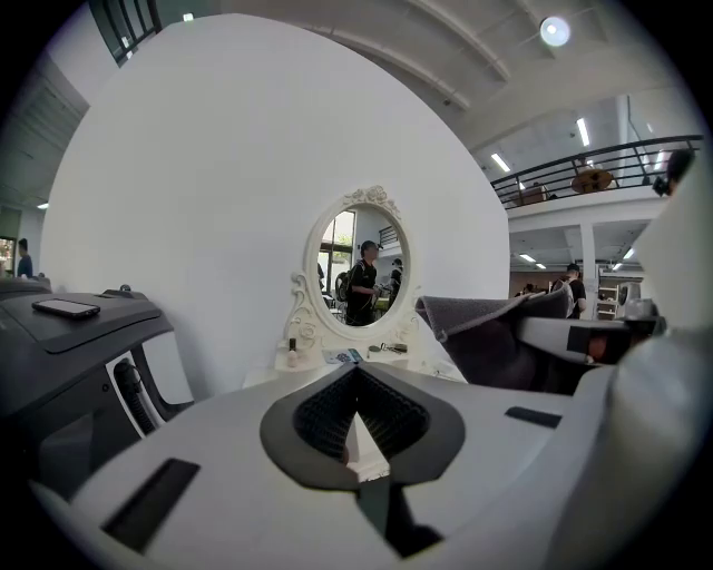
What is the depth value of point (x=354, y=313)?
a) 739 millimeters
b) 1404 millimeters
a
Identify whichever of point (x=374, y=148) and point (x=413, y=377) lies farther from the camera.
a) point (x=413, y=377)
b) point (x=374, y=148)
b
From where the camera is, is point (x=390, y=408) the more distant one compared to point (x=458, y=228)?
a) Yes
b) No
b
